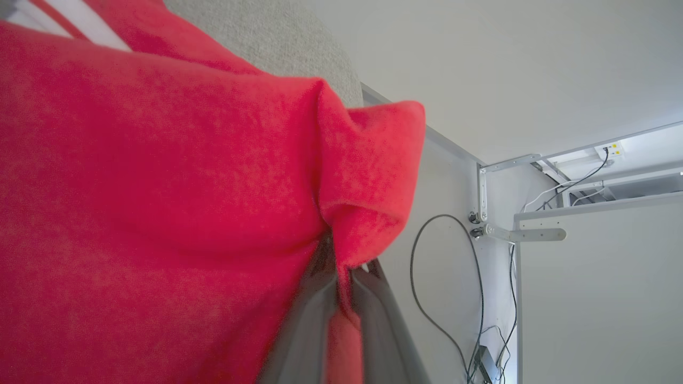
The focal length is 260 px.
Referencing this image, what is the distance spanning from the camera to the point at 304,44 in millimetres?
244

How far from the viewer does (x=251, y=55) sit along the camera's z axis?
0.639 feet

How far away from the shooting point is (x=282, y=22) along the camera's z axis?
0.754ft
